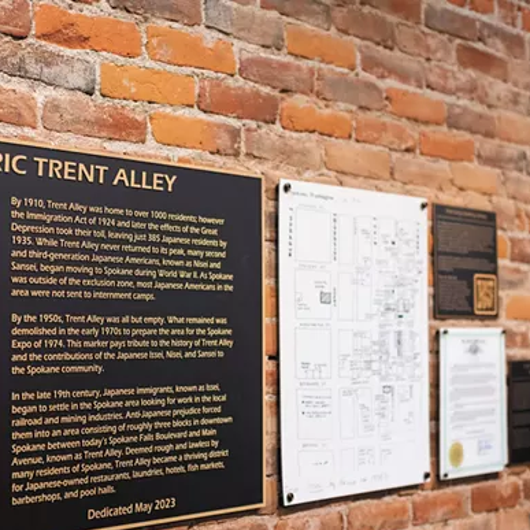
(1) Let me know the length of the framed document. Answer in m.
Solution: 0.30
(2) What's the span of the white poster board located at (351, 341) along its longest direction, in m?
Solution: 0.56
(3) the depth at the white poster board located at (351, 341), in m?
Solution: 2.05
